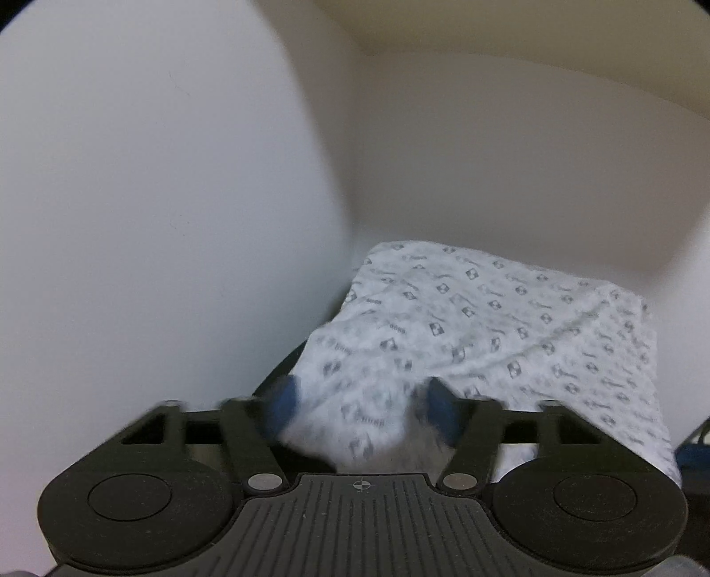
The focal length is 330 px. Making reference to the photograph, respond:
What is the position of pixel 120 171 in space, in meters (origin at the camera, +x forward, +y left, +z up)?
(0.108, 0.104, 0.059)

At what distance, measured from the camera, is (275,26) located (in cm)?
16.6

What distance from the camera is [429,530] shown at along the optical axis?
4.6 cm

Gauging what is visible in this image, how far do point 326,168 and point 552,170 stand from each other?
21.6cm

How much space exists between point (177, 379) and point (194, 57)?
17.5 cm

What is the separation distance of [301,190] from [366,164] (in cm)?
10.0

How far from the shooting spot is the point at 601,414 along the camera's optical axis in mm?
164

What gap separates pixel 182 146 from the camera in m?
0.14

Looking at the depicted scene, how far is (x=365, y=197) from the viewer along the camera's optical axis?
1.104 ft

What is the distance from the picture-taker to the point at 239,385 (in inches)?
8.41

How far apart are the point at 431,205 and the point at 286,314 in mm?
173

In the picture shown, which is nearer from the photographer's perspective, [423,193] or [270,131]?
[270,131]

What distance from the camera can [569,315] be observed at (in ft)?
0.74

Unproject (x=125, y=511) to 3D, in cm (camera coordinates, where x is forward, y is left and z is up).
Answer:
(4.2, 4.4, -3.8)

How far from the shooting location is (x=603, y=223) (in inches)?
10.24

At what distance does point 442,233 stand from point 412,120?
0.12 m

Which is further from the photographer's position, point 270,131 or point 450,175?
point 450,175

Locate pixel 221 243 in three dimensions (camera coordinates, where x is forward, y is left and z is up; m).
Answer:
(0.182, 0.082, 0.038)

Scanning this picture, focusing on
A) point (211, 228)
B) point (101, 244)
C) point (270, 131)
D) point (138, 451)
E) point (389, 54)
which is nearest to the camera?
point (138, 451)

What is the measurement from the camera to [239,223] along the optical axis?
0.635 ft

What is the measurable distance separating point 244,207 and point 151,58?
0.370 feet

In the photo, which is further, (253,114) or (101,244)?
(253,114)

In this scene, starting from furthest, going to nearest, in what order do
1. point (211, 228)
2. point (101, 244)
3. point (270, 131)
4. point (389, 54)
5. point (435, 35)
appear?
point (389, 54)
point (435, 35)
point (270, 131)
point (211, 228)
point (101, 244)
